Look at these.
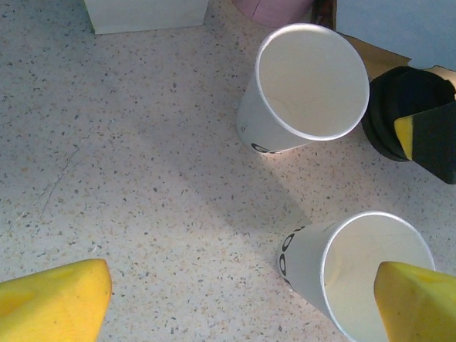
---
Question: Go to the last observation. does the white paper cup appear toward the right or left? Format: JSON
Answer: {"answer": "right"}

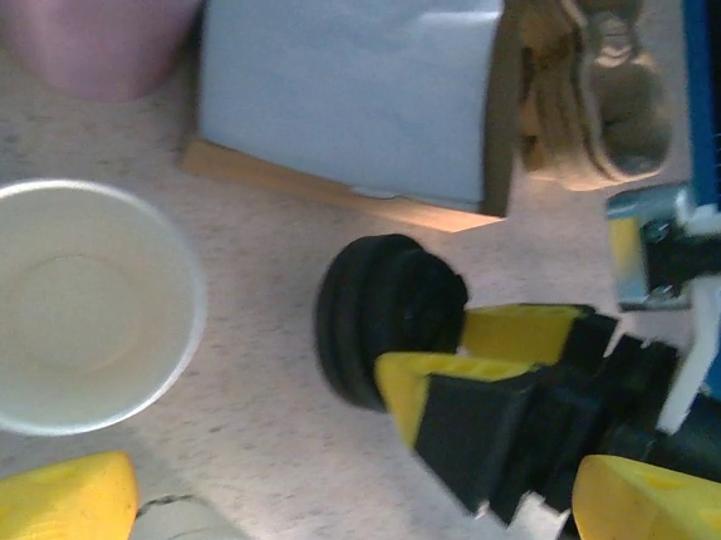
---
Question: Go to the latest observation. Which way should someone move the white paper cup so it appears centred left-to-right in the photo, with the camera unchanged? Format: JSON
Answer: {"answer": "right"}

